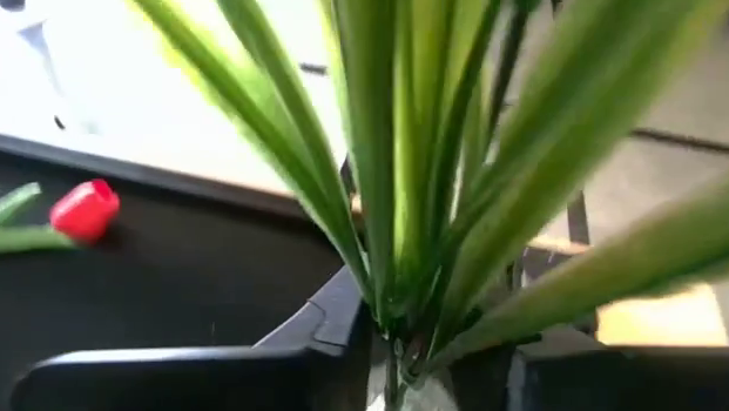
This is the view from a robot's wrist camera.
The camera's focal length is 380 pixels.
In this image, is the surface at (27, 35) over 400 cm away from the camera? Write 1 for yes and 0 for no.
0
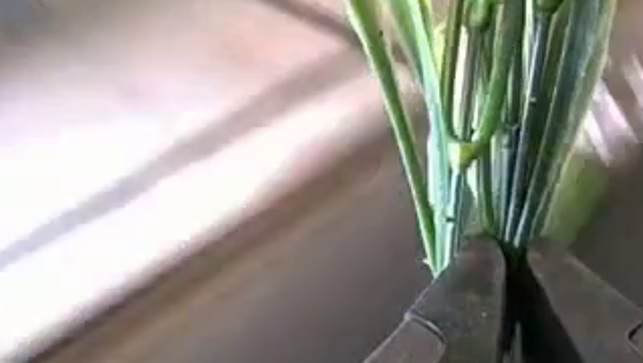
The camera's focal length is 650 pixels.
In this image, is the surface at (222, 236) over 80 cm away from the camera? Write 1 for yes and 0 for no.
0
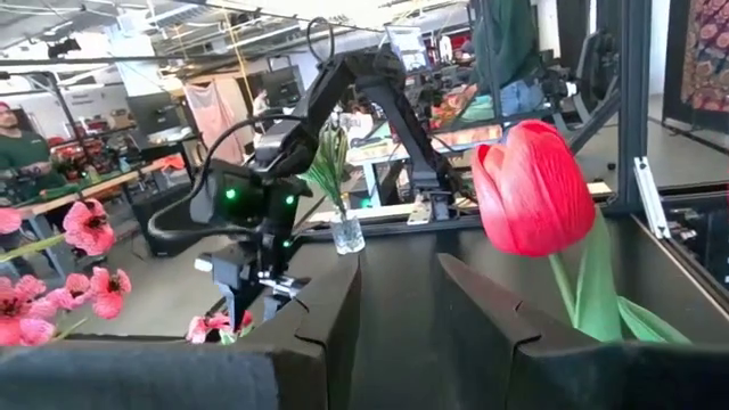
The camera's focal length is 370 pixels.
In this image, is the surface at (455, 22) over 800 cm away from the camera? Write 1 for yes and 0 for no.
0
